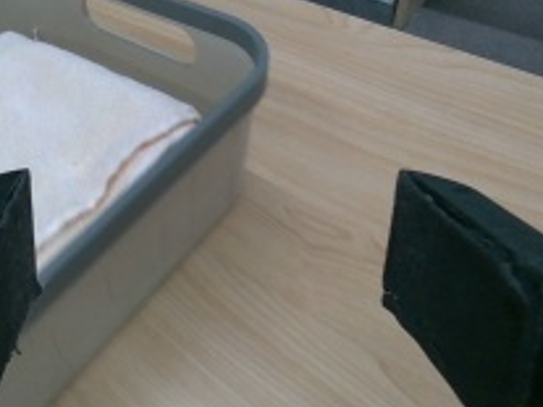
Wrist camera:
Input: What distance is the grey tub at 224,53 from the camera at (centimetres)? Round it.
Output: Roughly 27 centimetres
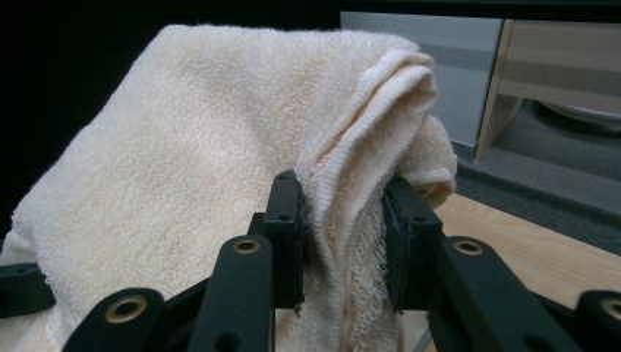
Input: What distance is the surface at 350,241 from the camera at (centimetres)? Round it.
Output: Roughly 9 centimetres
